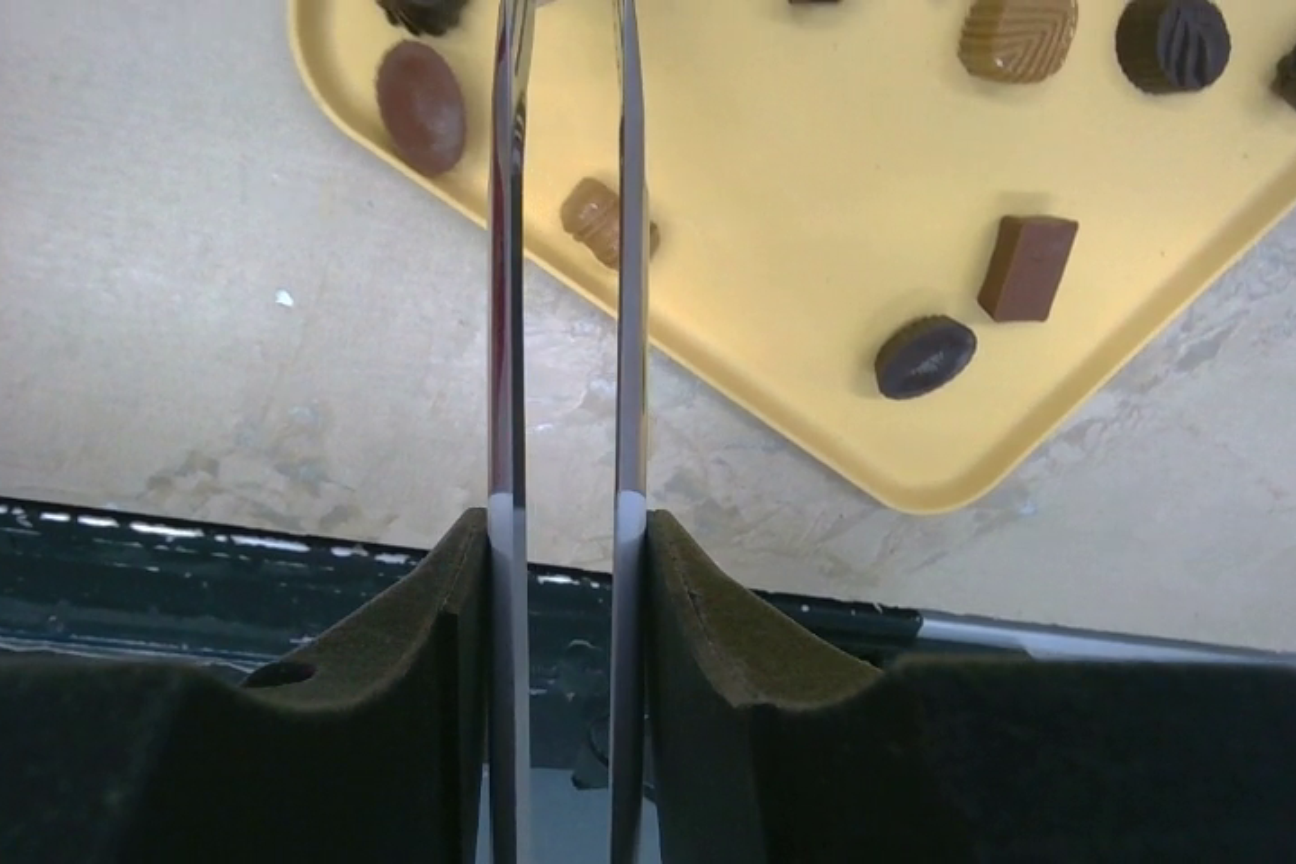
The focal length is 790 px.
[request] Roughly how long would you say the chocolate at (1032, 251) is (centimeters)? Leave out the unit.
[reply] 3.6
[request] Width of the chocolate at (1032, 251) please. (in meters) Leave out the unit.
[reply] 0.024
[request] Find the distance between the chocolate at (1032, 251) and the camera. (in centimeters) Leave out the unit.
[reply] 26.5
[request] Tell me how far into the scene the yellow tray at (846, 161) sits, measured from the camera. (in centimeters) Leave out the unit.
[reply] 26.0
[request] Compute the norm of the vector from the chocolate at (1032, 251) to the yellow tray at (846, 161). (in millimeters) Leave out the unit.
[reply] 72
